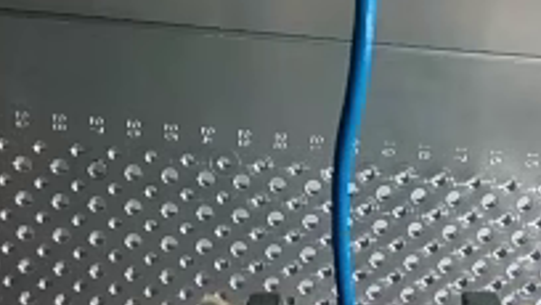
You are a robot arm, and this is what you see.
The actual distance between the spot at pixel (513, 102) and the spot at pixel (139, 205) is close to 22 centimetres.
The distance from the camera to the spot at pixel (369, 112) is 44 centimetres.
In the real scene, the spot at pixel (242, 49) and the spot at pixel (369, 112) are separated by 8 centimetres, point to point.
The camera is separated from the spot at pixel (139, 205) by 46 centimetres.
